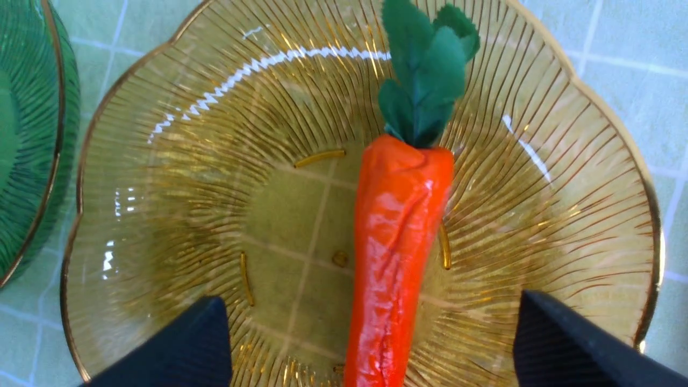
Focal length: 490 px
1. How far away does the surface at (500, 140) sit from the point where this was shot?
About 200 mm.
2. Is the surface at (572, 40) less than 500 mm from the camera?
Yes.
3. What's the camera depth reading for the surface at (409, 280)?
About 189 mm.
4. Between the surface at (434, 194) and the surface at (192, 81), which is nearer the lens?
The surface at (434, 194).
5. Work out how far the surface at (474, 141) is from the camera's viewpoint.
About 207 mm.
